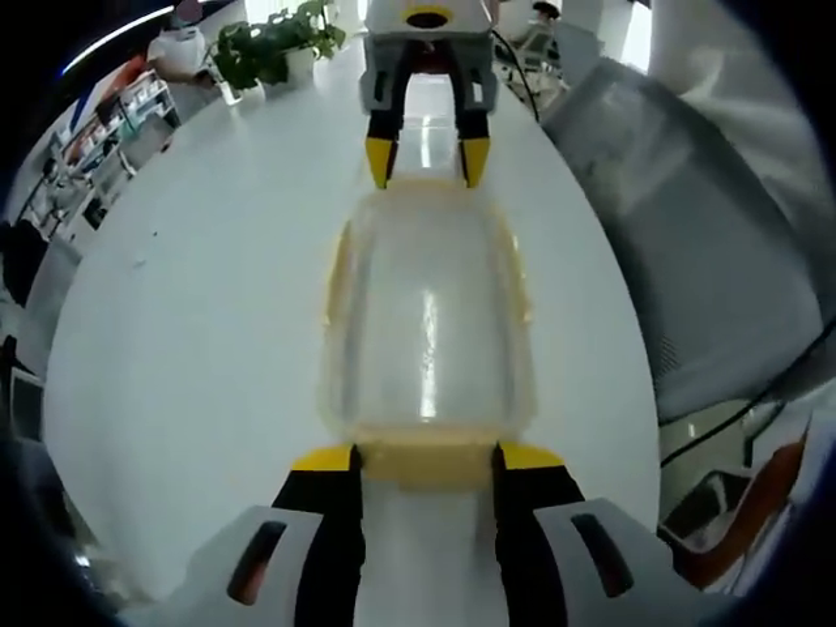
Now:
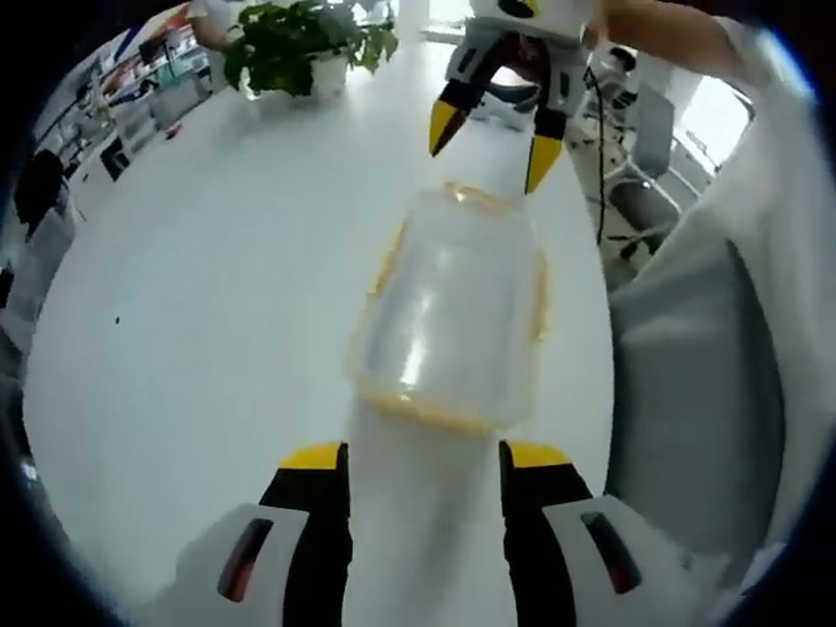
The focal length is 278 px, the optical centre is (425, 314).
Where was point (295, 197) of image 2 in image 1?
[300, 125]
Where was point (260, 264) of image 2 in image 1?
[285, 152]
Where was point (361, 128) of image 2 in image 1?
[333, 91]
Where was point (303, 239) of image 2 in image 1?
[314, 135]
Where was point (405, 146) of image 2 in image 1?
hidden
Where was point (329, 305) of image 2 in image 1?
[341, 149]
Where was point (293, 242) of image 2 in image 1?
[306, 138]
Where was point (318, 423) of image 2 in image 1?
[343, 192]
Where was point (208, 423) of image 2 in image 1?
[250, 229]
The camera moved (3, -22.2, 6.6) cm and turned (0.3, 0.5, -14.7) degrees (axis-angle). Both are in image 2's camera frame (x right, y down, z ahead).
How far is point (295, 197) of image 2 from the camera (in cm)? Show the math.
Match in image 1: (300, 125)
Lens distortion: too large to triangulate
Depth ~ 28.9 cm
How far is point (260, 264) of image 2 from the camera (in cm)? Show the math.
Match in image 1: (285, 152)
Lens distortion: too large to triangulate
Depth ~ 24.3 cm
